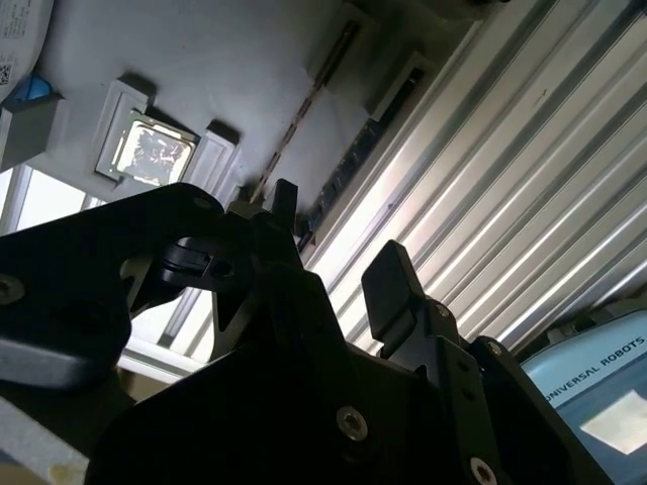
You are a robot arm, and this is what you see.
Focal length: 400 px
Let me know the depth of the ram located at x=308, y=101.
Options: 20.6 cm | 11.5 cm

20.6 cm

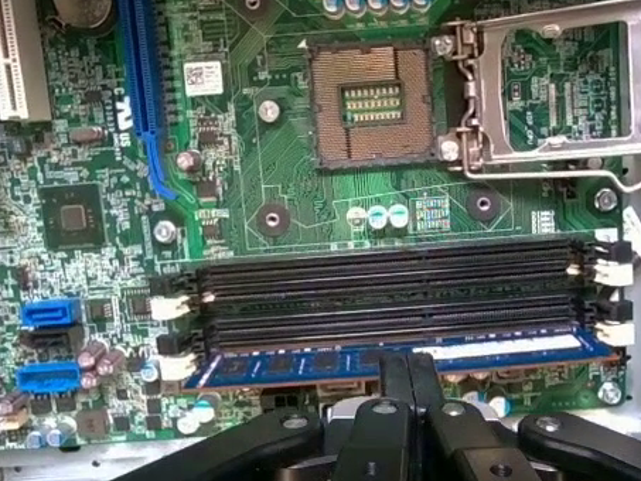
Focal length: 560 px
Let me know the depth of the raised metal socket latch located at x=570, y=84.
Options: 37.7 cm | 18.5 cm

18.5 cm

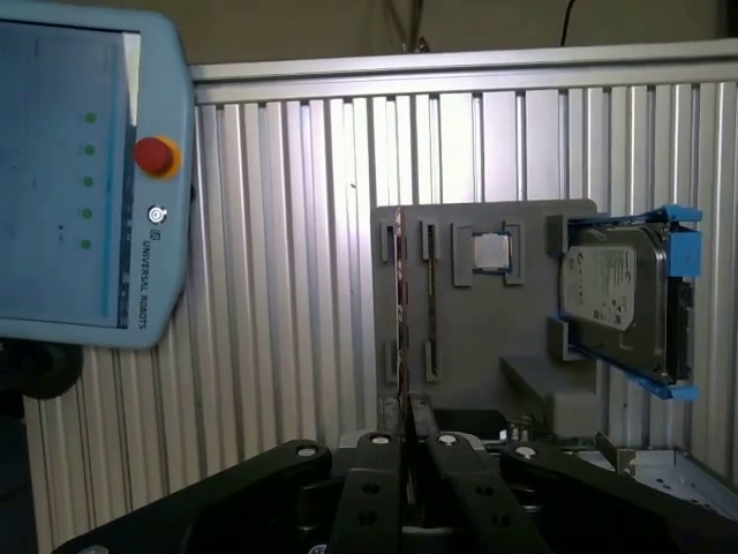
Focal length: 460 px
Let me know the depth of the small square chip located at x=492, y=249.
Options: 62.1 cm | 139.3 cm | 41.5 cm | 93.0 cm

41.5 cm

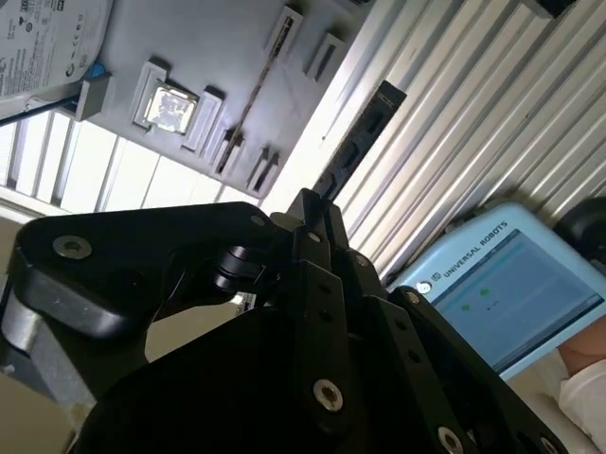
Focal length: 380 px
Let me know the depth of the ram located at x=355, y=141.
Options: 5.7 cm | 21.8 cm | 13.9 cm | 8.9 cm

13.9 cm

